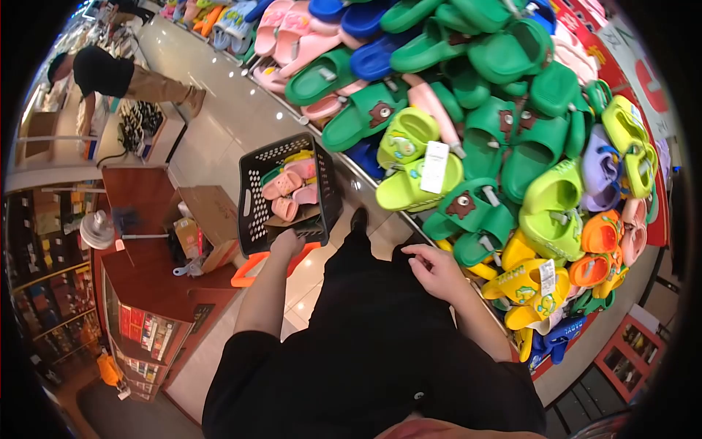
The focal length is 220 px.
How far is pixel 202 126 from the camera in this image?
160.9 centimetres

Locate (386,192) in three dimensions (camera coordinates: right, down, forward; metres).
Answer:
(0.084, -0.068, 0.484)

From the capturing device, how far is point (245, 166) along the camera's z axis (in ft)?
3.12

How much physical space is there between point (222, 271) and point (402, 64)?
72.15 inches

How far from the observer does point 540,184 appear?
27.1 cm

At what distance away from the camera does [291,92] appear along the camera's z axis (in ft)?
1.40

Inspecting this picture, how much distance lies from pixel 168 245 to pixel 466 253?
59.71 inches

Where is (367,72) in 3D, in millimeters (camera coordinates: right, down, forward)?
(40, -310, 383)

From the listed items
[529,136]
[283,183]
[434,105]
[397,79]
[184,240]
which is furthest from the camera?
[184,240]

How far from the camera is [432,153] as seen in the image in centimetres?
38.6

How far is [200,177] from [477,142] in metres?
2.16

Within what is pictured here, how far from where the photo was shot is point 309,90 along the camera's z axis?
1.378ft

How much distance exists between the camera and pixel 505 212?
0.37 m

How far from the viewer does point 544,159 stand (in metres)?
0.28

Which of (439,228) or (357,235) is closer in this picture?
(439,228)

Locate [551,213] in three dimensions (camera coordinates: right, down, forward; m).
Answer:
(0.418, -0.022, 0.317)

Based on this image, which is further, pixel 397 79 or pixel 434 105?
pixel 397 79

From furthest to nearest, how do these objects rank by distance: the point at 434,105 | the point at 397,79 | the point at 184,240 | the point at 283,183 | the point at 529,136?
the point at 184,240
the point at 283,183
the point at 397,79
the point at 434,105
the point at 529,136

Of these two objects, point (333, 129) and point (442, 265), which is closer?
point (442, 265)

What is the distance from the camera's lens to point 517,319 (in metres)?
0.43

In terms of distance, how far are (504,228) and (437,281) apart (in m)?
0.19

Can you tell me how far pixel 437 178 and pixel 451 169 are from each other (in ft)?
0.16

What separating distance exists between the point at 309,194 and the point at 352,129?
65.0cm
